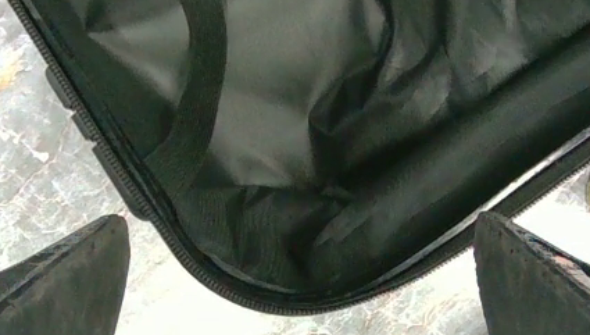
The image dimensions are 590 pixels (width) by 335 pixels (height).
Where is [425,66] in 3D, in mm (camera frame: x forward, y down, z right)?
(288, -49, 63)

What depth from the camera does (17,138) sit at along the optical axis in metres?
0.340

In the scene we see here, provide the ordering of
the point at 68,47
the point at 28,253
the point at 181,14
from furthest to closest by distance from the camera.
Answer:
the point at 28,253
the point at 181,14
the point at 68,47

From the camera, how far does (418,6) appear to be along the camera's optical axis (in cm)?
29.8

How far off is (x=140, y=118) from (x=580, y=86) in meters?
0.195

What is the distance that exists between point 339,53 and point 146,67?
100 mm

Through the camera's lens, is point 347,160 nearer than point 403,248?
No

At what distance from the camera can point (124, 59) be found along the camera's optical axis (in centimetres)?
30.1

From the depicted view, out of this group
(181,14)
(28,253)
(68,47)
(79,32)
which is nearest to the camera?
(68,47)

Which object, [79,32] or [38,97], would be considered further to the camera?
[38,97]

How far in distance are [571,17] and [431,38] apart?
71mm

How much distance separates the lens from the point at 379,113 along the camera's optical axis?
299 mm

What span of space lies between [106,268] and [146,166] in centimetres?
11.5

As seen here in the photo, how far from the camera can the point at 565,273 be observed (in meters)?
0.101

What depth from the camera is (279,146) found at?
0.322 metres

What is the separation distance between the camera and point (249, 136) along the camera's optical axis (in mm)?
318

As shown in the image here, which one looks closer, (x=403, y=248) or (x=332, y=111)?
(x=403, y=248)

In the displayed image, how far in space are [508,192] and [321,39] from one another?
5.19 inches

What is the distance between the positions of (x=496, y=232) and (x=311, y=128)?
20.0cm

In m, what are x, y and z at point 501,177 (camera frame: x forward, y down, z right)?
(0.244, 0.004, 0.085)

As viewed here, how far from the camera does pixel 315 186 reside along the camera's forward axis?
317 millimetres

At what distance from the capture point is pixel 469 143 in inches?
10.29

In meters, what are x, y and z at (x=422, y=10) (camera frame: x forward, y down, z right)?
(0.297, -0.079, 0.064)
